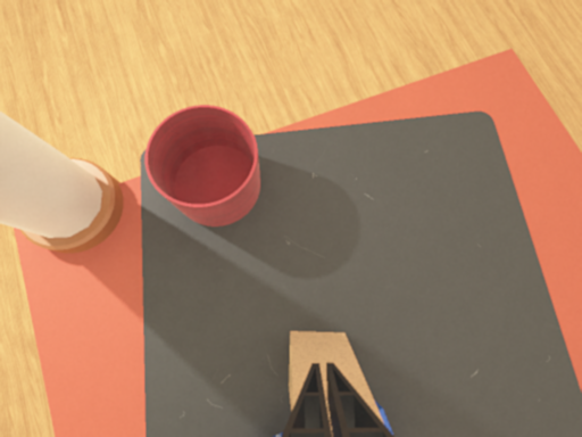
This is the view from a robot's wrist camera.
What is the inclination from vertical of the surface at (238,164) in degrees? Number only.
90
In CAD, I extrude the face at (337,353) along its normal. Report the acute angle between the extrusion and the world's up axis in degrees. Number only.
71
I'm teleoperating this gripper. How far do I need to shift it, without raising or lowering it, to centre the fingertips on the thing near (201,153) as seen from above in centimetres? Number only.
17.6
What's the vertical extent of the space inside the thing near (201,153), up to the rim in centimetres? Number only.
6.6
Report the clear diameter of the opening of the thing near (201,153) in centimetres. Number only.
8.6
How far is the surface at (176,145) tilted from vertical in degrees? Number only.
2
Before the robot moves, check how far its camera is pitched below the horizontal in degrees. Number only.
75
